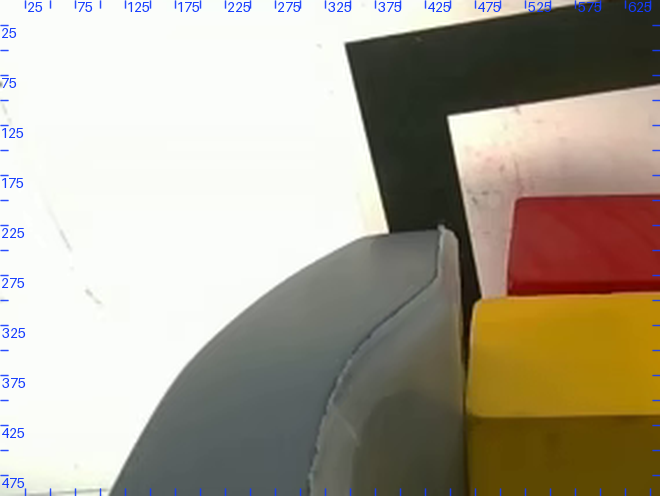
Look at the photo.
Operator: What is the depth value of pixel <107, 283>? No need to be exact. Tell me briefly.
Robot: Estimated at 23 cm.
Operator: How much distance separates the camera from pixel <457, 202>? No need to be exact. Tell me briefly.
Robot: 20 cm or so.
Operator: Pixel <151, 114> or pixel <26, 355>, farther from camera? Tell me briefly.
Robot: It's pixel <26, 355>.
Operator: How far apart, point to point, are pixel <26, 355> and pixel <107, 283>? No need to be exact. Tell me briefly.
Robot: My estimate is 4 cm.
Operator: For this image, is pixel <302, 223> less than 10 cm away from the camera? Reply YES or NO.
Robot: NO.
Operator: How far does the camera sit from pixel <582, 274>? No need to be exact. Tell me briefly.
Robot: 16 cm.
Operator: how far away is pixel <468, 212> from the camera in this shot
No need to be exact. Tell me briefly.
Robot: The depth is 20 cm.
